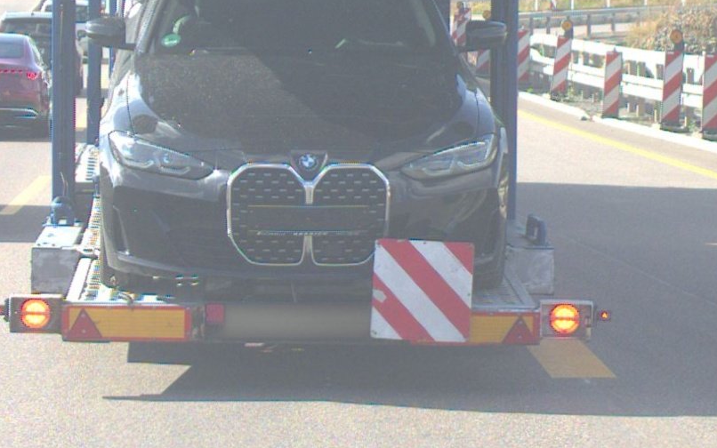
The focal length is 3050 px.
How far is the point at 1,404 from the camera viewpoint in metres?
13.1

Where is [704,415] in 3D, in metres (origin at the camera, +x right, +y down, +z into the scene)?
(1.44, 0.79, 12.80)

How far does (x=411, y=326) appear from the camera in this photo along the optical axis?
509 inches

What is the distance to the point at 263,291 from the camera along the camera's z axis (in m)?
14.7

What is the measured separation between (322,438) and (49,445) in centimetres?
118

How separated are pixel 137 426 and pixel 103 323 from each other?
608 millimetres

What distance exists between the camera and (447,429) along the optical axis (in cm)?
1261

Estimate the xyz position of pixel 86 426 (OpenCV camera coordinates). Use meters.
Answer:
(-1.12, 0.83, 12.55)

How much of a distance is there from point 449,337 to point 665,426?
1.03 meters

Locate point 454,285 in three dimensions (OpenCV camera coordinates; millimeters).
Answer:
(404, 261, 12933)

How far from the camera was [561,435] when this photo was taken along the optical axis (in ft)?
41.3

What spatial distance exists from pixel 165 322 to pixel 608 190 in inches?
710

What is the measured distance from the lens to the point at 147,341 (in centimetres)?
1305

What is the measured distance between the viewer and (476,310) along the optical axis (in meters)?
12.8

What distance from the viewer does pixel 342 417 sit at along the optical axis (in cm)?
1266

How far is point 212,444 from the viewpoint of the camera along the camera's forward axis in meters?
11.8
